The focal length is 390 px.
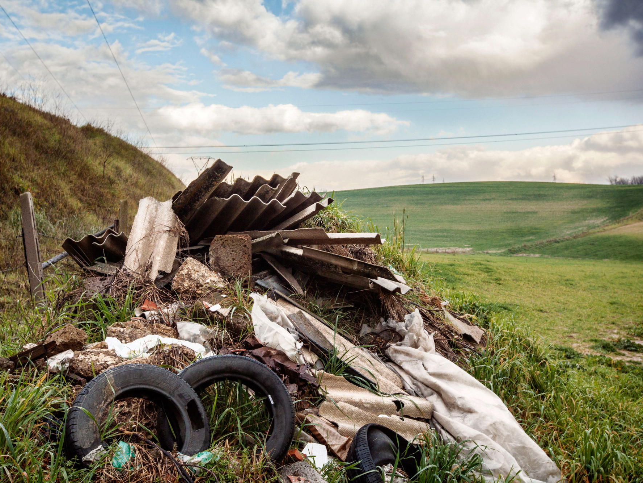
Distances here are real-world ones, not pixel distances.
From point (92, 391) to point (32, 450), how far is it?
1.34 ft

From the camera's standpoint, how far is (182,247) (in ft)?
16.5

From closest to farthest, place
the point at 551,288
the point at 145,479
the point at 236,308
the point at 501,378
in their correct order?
the point at 145,479, the point at 236,308, the point at 501,378, the point at 551,288

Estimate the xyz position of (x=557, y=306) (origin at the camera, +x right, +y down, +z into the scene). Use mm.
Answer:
(8100, 2238, 13461)

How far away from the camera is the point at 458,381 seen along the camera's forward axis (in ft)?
13.1

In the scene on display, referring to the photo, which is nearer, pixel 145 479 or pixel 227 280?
pixel 145 479

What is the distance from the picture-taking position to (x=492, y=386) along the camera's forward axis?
467cm

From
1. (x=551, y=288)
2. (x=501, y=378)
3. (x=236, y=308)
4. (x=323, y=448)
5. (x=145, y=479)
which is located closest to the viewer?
(x=145, y=479)

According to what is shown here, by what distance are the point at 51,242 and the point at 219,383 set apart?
8763mm

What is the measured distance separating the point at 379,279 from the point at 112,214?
1098 centimetres

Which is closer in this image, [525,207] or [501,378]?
[501,378]

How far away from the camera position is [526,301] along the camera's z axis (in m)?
13.4

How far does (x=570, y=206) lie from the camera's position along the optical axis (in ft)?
122

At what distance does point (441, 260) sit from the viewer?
714 inches

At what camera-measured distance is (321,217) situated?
719cm

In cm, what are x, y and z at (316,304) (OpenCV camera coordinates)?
(-7, 79, 485)

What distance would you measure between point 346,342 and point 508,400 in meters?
2.24

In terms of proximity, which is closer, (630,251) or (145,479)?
(145,479)

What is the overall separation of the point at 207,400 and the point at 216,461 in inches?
26.0

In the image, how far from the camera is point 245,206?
16.1ft

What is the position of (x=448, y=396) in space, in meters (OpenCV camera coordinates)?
(1.21, 1.47, 3.71)

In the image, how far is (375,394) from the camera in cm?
356

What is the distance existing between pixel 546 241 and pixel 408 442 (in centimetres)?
3040
